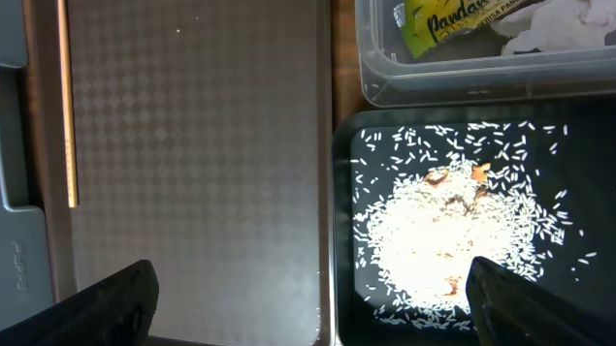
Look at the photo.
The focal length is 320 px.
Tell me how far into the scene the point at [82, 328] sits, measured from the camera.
66 millimetres
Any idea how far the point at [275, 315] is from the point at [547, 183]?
248 millimetres
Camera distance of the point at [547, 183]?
230 millimetres
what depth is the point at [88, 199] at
328 millimetres
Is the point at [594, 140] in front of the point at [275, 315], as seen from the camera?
Yes
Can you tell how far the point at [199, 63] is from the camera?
286 millimetres
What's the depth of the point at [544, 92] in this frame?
223 millimetres
